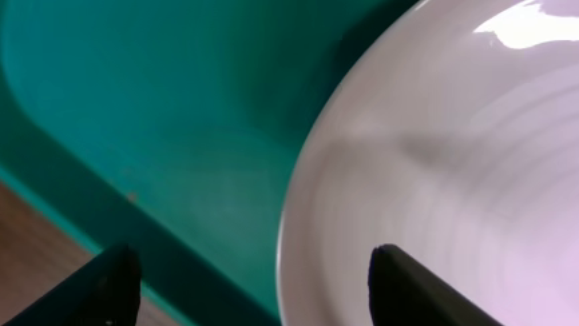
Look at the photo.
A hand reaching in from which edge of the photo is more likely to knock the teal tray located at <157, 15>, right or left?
left
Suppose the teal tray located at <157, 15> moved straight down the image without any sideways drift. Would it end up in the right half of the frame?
no
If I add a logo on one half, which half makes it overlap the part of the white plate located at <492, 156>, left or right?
right
